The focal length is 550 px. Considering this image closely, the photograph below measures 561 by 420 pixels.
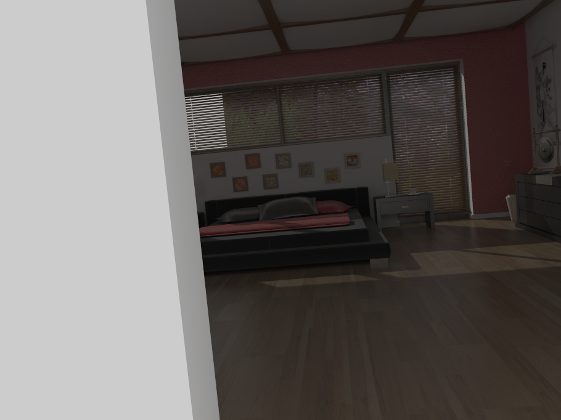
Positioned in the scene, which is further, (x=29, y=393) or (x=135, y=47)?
(x=29, y=393)

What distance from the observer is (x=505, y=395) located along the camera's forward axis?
208 centimetres

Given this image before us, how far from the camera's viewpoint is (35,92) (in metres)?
1.02

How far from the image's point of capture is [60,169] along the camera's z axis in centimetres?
103

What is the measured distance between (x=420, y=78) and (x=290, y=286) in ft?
13.9

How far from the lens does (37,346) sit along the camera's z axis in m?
1.07

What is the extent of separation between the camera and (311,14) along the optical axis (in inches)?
203

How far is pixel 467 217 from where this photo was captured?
7432mm

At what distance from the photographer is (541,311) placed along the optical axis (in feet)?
10.0

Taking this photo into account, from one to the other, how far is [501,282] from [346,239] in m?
1.54

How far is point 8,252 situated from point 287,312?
8.63ft

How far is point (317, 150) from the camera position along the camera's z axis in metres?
7.23

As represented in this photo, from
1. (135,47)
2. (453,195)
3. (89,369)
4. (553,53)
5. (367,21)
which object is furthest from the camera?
(453,195)

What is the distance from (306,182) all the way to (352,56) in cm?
176

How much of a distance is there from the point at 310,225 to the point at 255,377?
2.95 metres

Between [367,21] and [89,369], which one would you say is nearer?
[89,369]

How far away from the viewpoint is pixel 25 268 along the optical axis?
3.46 feet

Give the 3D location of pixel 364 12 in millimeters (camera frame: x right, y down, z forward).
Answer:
(812, -1912, 5261)

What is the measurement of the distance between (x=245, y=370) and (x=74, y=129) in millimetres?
1850

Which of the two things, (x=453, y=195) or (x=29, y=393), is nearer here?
(x=29, y=393)

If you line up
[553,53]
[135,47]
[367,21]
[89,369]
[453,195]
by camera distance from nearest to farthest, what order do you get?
[135,47]
[89,369]
[367,21]
[553,53]
[453,195]

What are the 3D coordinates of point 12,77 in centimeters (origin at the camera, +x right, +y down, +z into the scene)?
(-50, -25, 102)

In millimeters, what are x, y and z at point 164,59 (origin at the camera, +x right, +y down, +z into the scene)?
(-226, -295, 1072)
